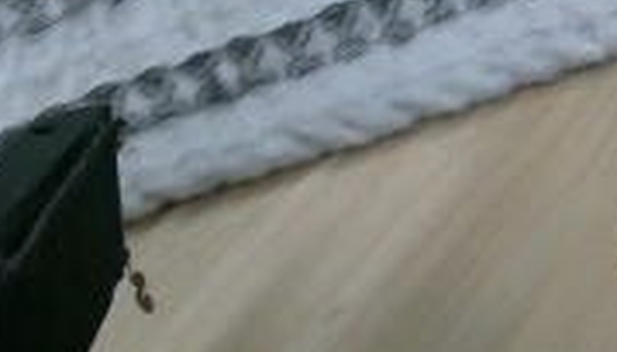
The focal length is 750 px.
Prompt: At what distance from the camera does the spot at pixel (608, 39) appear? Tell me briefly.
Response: Somewhere near 153 mm.

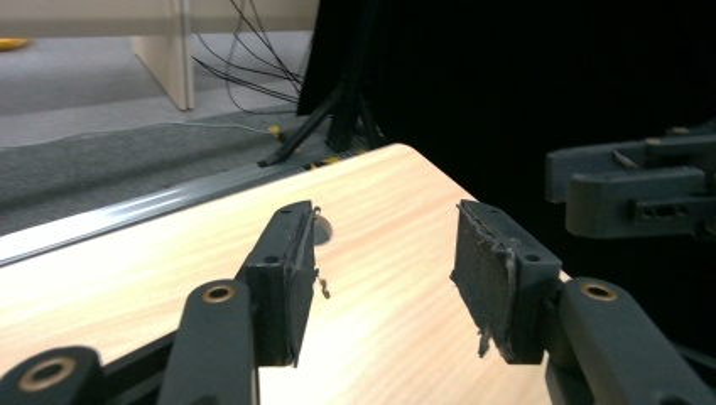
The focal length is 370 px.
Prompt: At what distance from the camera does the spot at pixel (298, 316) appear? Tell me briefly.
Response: Somewhere near 81 mm.

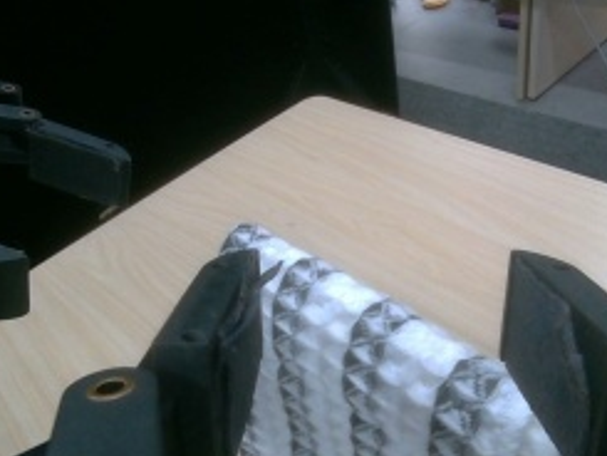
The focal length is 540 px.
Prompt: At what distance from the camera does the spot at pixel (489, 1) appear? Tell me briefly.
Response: Somewhere near 2333 mm.

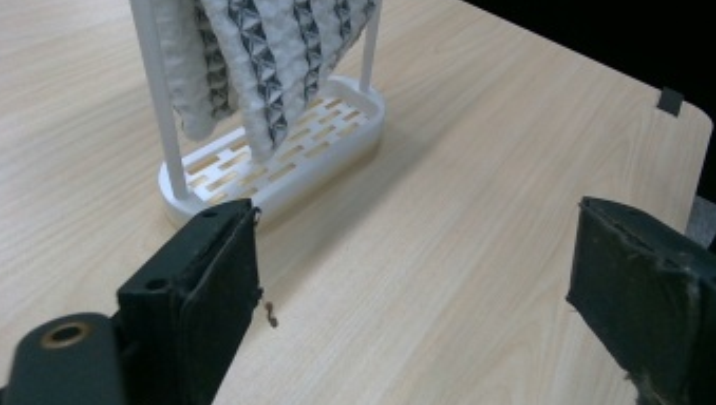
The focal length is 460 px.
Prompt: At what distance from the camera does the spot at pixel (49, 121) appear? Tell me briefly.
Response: Somewhere near 310 mm.

